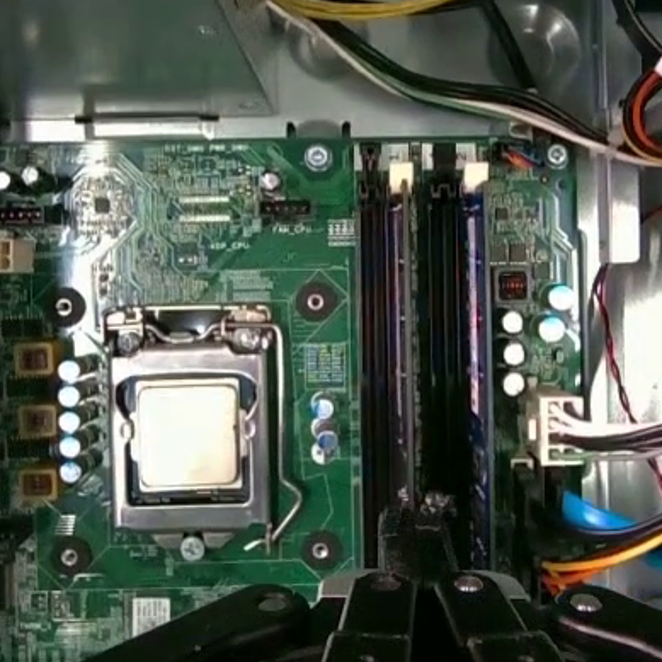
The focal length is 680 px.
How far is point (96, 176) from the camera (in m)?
0.203
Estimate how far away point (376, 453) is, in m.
0.200
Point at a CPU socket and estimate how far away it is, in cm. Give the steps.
Location: (191, 395)
Opposite edges: (191, 306), (197, 529)
Apparent size = √((197 − 191)² + (529 − 306)²) = 223 px
Real size ≈ 6.6 cm
Distance = focal length × real size ÷ apparent size = 680 × 6.6 ÷ 223 = 20.1 cm
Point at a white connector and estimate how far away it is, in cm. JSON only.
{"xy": [2, 256], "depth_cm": 19.0}
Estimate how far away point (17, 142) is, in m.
0.202
